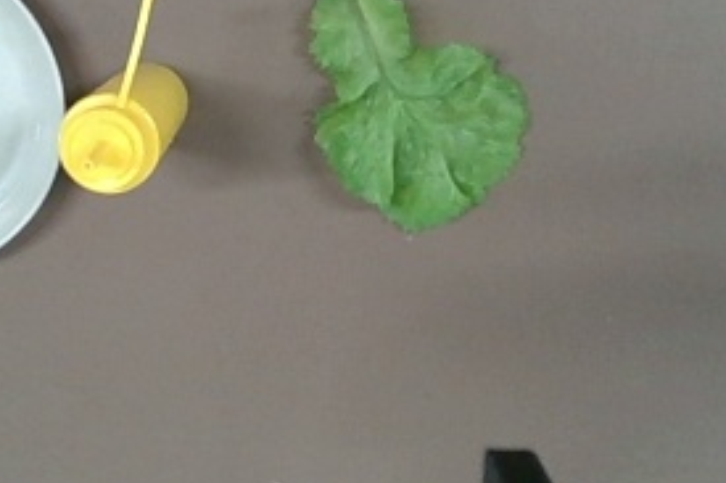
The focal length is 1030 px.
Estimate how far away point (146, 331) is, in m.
0.64
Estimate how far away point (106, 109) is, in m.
0.46
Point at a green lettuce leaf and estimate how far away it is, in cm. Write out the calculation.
Pixel: (421, 130)
Edge pixels: (313, 32), (491, 185)
Size in the image = sqrt((491 - 313)^2 + (185 - 32)^2) = 235 px
Real size: about 14.1 cm
Depth = focal length * real size / size in the image = 1030 * 14.1 / 235 = 61.8 cm
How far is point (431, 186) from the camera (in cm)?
60.9
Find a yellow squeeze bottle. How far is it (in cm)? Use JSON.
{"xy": [114, 135], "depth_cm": 45.9}
